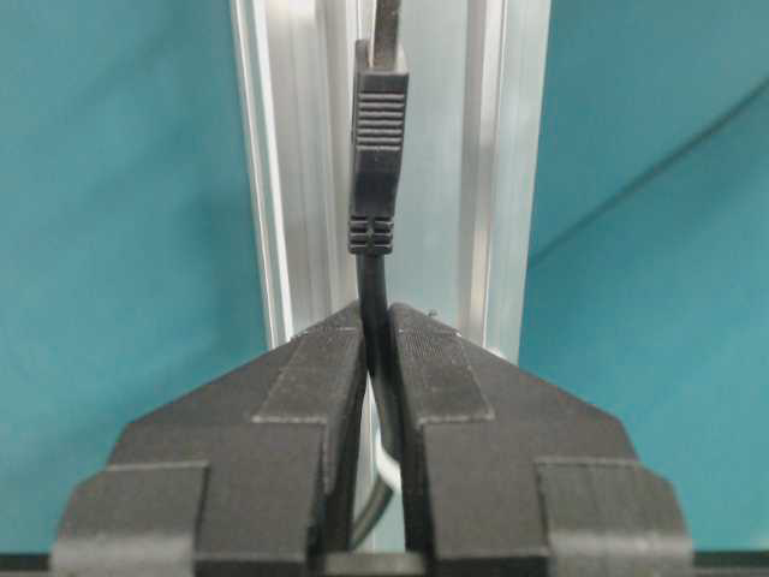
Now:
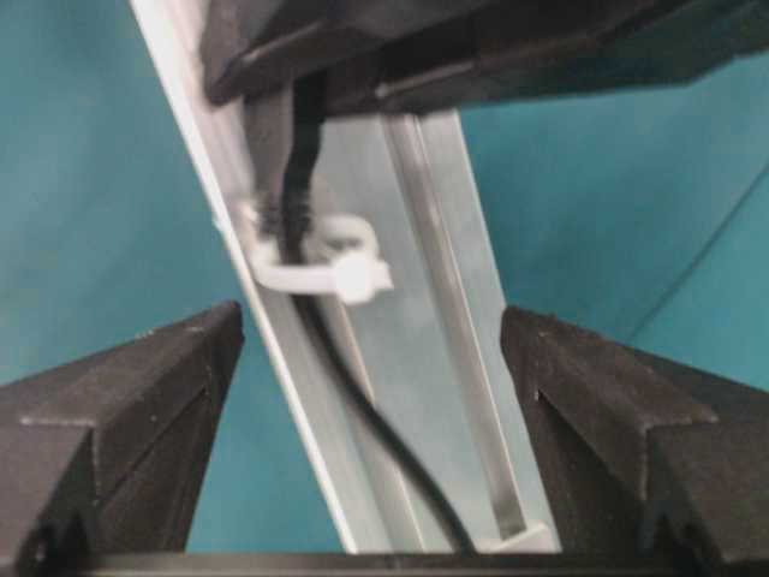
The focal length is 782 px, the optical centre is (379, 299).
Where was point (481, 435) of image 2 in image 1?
[472, 258]
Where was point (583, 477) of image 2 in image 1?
on the gripper
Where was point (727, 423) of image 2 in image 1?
on the gripper
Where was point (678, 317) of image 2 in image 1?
[696, 193]
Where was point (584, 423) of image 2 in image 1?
on the gripper
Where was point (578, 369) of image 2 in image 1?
on the gripper
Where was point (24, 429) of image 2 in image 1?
on the gripper
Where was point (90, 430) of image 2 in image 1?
on the gripper
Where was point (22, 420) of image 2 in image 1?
on the gripper
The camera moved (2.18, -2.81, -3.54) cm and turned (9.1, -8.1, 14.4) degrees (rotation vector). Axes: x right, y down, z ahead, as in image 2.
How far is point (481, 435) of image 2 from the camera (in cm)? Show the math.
In image 1: (472, 258)
Lens distortion: small
Without the rotation = (472, 258) rotated by (-9.1, 8.1, -14.4) degrees = (588, 345)
Disparity in x = 588 − 481 = 107 px
Pixels from centre = 588 − 379 = 209 px
Depth = (focal length × move right − pixels from centre × move ahead) / disparity = (782 × 2.18 − 209 × (-3.54)) / 107 = (1704.76 − (-739.86)) / 107 = 2444.62 / 107 = 22.8 cm
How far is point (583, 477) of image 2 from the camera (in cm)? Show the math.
In image 1: it moves with the camera, so can't triangulate
Depth ≈ 11.9 cm
